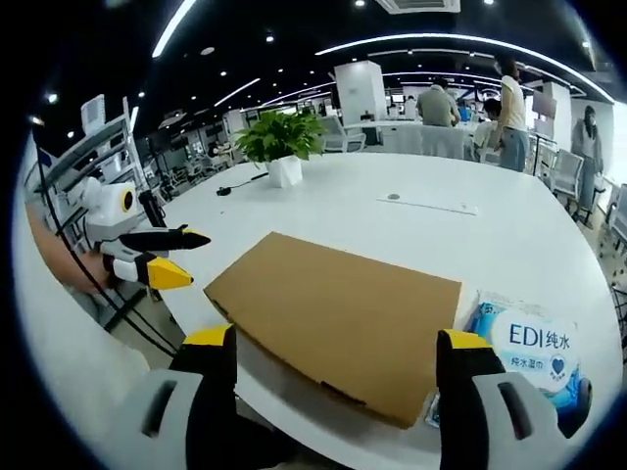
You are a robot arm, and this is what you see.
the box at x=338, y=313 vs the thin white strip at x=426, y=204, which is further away the thin white strip
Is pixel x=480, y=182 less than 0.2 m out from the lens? no
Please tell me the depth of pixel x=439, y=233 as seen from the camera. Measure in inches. Depth: 13.7 in.
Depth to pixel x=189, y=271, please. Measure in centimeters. I'd say 38.7 cm.
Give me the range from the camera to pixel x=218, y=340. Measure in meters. Roughly 0.085 m from the viewpoint.
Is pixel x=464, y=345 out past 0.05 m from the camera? yes
